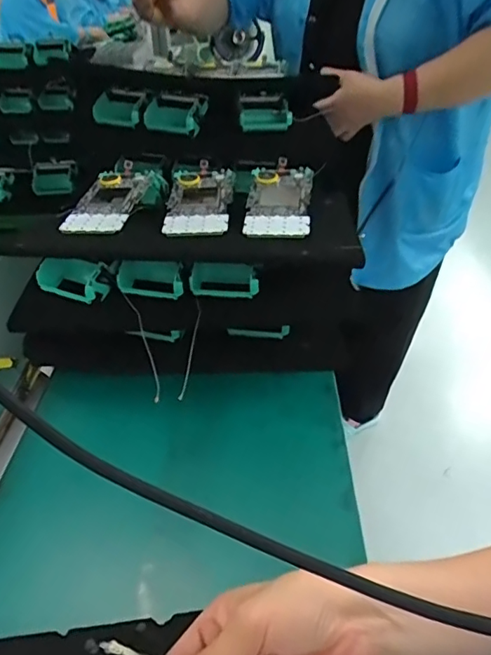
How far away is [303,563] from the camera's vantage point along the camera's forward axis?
184mm

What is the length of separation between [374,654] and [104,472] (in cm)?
18.2

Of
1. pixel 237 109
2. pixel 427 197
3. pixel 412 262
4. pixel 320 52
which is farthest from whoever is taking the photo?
pixel 412 262

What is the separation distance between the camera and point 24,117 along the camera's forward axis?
45.83 inches

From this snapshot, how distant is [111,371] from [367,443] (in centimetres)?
114.9

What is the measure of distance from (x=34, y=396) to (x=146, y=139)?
1.232 feet

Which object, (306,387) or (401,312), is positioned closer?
(306,387)

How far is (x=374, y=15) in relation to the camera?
773 mm

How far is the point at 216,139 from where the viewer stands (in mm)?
708

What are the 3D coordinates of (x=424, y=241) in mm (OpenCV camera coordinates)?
(373, -180, 1092)

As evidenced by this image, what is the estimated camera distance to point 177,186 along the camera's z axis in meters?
0.594

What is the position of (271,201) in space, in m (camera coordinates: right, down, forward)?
(0.027, -0.134, 0.555)

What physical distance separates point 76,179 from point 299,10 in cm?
48.0

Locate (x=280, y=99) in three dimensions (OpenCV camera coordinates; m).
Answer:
(0.048, -0.307, 0.702)

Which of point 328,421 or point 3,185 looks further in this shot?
point 3,185

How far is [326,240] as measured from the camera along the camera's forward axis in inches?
20.01

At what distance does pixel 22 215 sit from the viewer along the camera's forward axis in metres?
0.873

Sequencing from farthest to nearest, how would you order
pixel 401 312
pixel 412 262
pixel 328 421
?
pixel 401 312 → pixel 412 262 → pixel 328 421

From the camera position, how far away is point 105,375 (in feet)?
1.798

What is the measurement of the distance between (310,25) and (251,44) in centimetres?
93.6

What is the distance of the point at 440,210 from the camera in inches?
41.71

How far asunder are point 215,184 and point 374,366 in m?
0.905

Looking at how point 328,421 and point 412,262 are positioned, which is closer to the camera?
point 328,421
